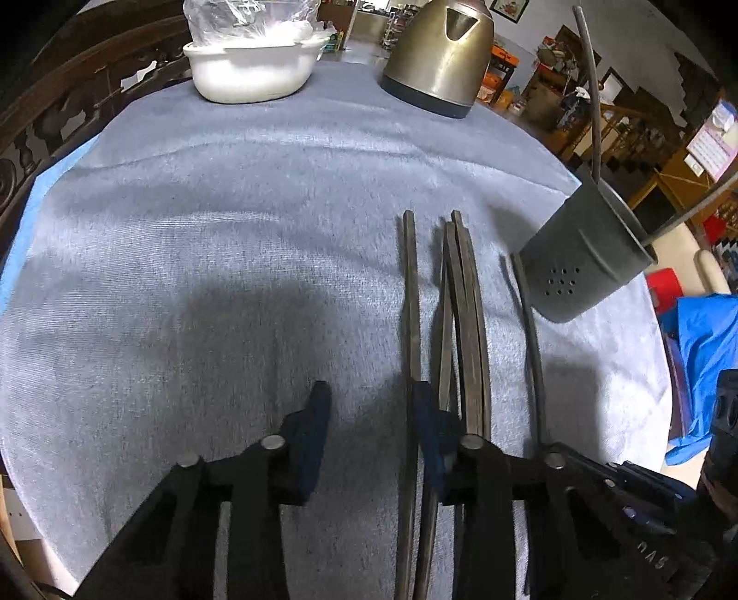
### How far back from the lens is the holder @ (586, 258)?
13.9 cm.

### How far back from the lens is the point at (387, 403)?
13.2 cm.

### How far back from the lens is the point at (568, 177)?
39.7 cm.

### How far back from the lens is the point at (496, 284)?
18.9 cm.

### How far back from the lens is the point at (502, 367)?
15.8 cm.

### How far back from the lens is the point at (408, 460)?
12.2 cm.

